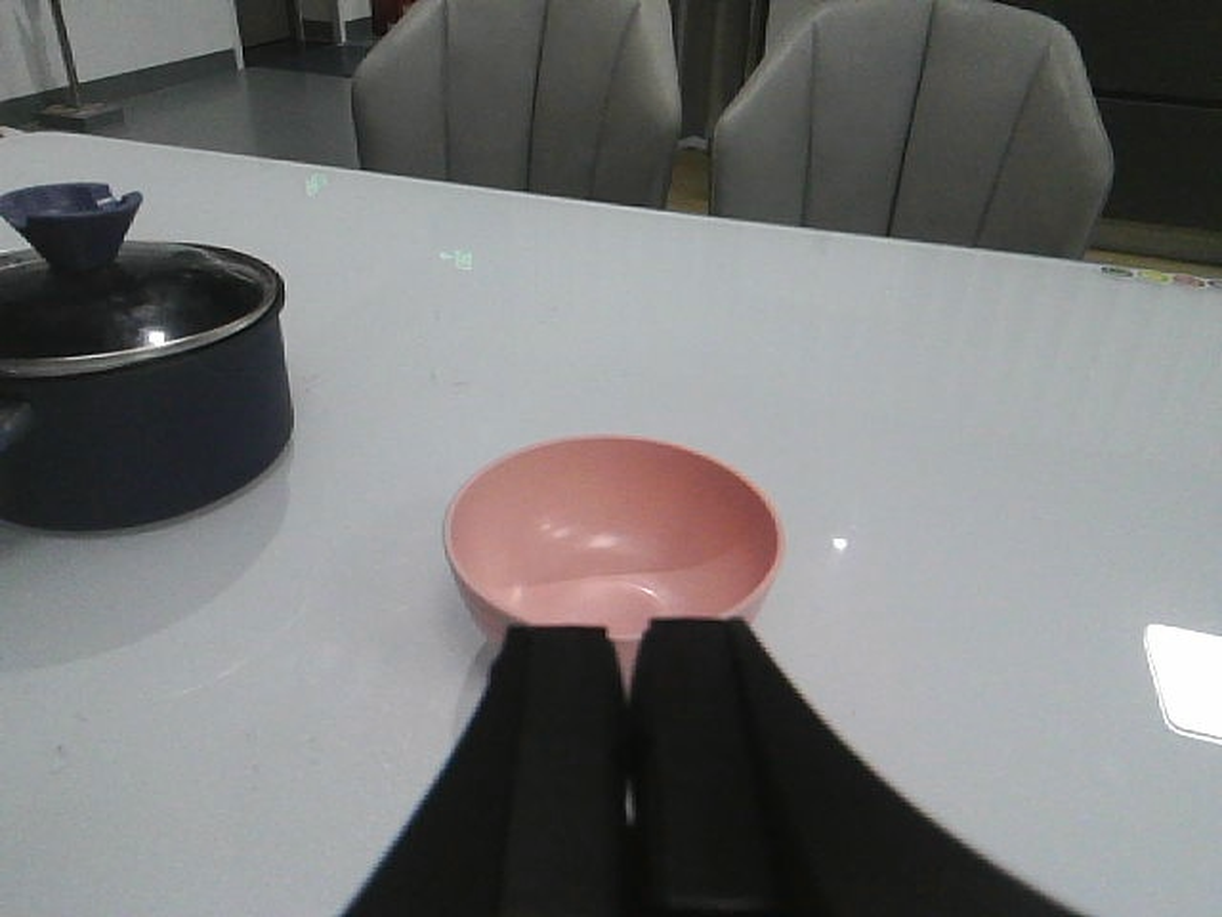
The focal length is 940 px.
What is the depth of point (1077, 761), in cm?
36.0
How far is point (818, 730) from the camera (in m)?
0.09
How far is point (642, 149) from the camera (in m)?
1.27
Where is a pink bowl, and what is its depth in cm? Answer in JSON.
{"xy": [613, 533], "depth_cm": 44.1}
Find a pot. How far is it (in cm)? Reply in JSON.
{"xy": [146, 405], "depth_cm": 42.2}
